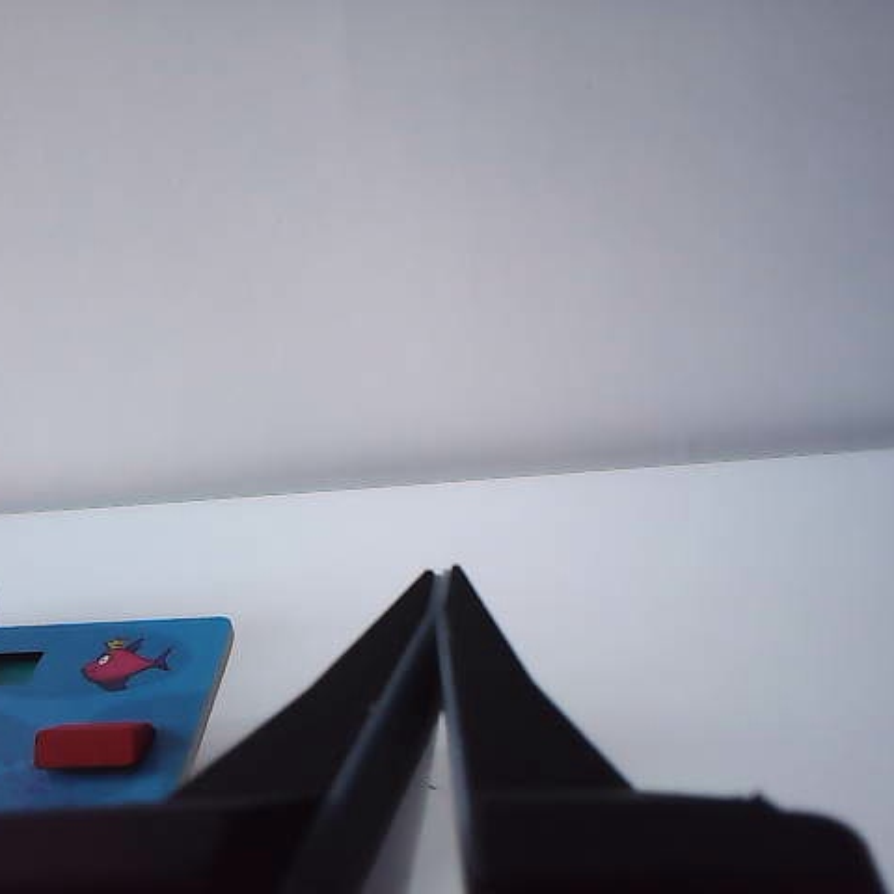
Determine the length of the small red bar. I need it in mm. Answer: Approx. 36 millimetres.
